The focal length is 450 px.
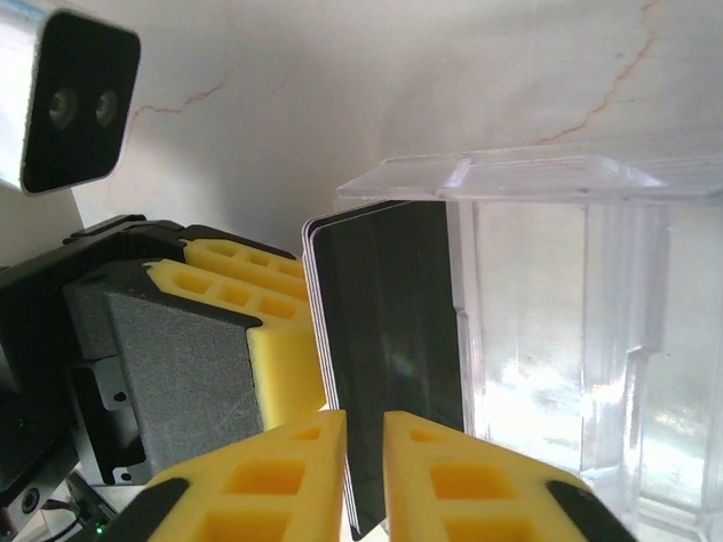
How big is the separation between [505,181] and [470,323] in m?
0.051

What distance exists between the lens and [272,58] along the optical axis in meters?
0.162

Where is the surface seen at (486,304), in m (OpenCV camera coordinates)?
(0.040, 0.011, 0.142)

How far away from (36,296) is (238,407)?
0.178ft

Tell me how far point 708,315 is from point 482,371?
2.57 inches

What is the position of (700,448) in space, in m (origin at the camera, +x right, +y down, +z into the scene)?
(0.089, 0.047, 0.118)

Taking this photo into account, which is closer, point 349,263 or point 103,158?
point 349,263

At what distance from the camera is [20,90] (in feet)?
0.295

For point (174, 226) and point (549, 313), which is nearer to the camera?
point (549, 313)

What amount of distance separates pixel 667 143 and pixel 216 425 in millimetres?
128

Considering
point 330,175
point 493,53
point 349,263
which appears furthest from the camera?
point 330,175

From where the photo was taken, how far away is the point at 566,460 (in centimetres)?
14.2

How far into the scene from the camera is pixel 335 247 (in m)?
0.094

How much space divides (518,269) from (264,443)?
90 millimetres

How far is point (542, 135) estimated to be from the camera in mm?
117

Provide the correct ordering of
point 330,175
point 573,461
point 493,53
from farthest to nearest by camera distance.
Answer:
point 330,175 → point 573,461 → point 493,53

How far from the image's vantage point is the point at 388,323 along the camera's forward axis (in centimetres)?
10.9

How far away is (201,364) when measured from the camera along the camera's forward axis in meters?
0.109

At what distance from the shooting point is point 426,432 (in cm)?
7.9

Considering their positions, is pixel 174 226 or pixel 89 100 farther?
pixel 174 226

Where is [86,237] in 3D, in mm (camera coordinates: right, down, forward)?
(-82, -10, 133)

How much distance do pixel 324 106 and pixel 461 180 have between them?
0.062m

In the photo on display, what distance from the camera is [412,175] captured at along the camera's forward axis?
5.25 inches
